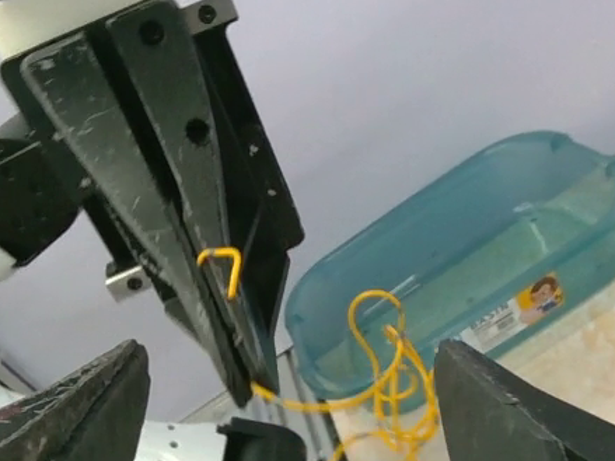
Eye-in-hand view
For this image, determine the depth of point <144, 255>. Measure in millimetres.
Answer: 215 millimetres
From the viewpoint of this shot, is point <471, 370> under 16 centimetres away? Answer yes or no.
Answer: yes
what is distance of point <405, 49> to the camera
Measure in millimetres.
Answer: 678 millimetres
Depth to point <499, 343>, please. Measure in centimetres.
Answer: 55 centimetres
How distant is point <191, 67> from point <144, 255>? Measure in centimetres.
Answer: 7 centimetres
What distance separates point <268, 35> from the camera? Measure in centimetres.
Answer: 64 centimetres
